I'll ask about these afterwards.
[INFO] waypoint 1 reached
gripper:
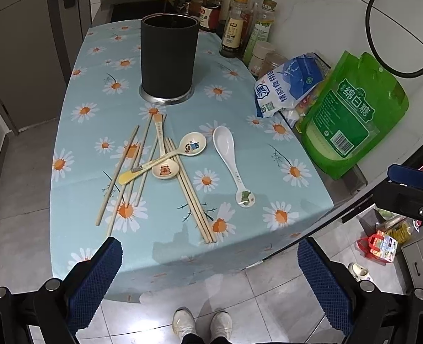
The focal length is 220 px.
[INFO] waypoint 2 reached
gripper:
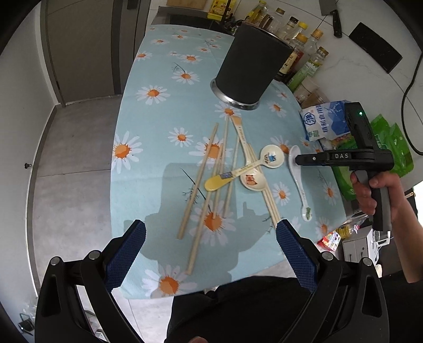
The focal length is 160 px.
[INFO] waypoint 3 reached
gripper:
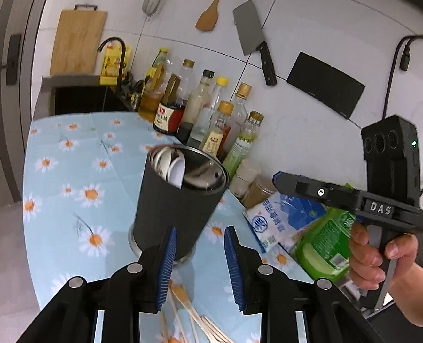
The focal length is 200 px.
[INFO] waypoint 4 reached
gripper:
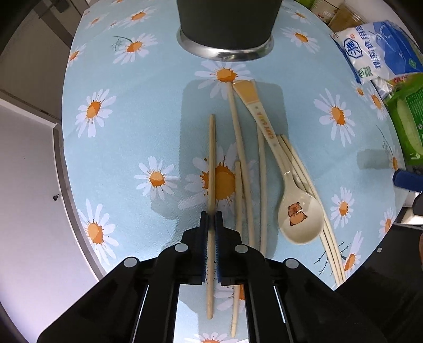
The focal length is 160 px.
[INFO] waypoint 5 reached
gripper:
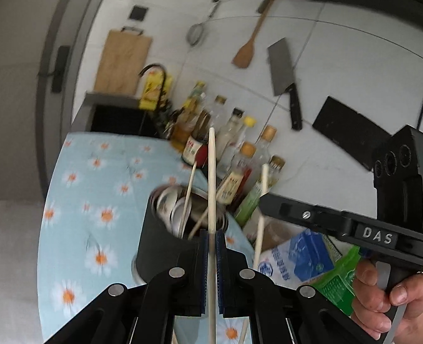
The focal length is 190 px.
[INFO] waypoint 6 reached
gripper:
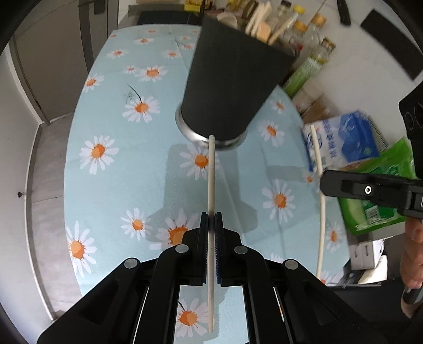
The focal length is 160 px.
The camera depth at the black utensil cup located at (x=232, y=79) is 0.13 m.
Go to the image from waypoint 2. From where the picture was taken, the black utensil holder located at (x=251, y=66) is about 0.23 m away.
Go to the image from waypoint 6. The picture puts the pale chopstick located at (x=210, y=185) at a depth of 0.13 m.
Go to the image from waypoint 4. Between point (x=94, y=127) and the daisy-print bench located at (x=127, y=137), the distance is 0.05 m.
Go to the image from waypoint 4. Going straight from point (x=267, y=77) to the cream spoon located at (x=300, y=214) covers 0.14 m.
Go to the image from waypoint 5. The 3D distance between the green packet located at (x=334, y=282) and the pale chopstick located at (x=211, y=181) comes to 0.35 m.
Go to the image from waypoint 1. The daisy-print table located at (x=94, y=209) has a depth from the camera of 0.28 m.
